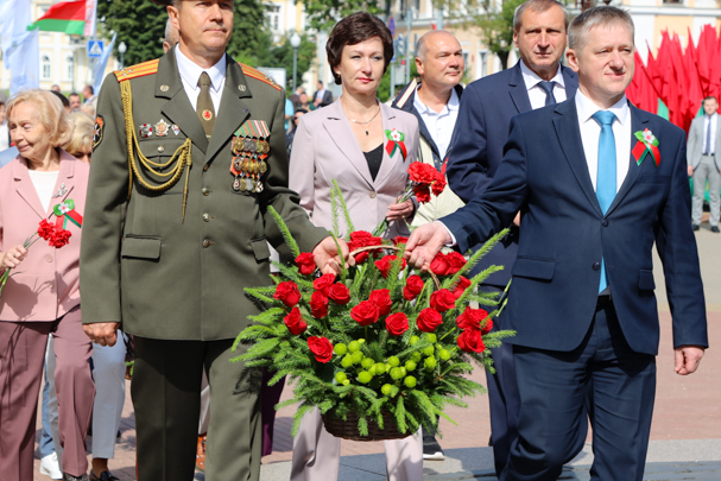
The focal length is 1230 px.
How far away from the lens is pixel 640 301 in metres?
4.32

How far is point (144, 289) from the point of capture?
4.09 metres

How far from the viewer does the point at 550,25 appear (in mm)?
5688

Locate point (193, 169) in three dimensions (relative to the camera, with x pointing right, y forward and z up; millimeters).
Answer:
(-558, 4096, 238)

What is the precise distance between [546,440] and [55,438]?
3182 mm

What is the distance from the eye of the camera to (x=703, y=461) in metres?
6.68

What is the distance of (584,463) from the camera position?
6.59 metres

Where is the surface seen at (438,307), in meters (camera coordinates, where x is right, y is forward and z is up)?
(0.25, 3.90, -0.21)

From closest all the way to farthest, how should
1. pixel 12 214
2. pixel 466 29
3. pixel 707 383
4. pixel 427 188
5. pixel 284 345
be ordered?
pixel 284 345, pixel 427 188, pixel 12 214, pixel 707 383, pixel 466 29

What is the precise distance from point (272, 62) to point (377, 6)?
342 inches

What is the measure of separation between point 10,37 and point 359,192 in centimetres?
1679

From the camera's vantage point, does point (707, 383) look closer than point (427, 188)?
No

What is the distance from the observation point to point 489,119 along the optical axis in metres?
5.69

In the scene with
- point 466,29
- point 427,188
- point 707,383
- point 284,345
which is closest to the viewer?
point 284,345

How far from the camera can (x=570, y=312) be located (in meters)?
4.26

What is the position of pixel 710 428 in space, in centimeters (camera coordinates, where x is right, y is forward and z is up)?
(224, 807, -121)

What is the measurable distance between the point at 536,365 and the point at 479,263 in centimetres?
128

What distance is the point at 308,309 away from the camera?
12.9 feet

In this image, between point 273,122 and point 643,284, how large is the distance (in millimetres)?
1386

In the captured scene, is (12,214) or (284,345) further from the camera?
(12,214)

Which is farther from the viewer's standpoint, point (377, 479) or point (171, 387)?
point (377, 479)

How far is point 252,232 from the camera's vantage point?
4.20m

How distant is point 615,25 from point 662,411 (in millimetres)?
4869
